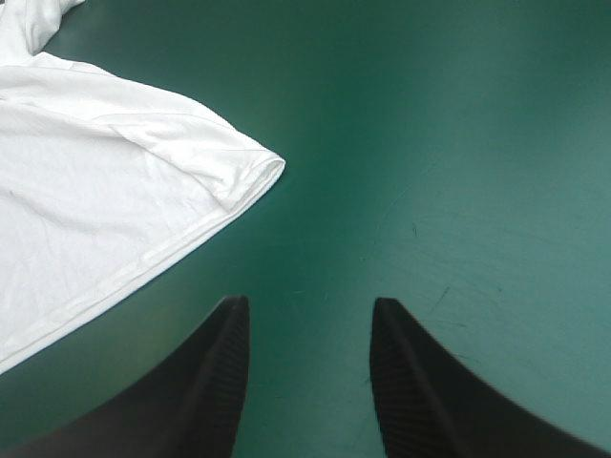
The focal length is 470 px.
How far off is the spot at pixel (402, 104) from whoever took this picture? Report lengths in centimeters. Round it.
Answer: It's roughly 42 centimetres from the lens.
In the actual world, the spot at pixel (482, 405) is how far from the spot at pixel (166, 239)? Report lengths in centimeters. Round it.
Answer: The distance is about 38 centimetres.
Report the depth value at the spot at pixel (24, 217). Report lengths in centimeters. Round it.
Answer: The depth is 47 centimetres.
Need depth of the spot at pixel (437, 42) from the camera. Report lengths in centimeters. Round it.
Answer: That's 44 centimetres.
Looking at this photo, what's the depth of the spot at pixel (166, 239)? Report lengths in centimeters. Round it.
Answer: Maybe 42 centimetres.
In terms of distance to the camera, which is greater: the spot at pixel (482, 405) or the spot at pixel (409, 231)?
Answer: Probably the spot at pixel (409, 231).
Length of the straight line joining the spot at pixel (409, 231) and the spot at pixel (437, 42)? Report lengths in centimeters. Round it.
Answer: Approximately 19 centimetres.
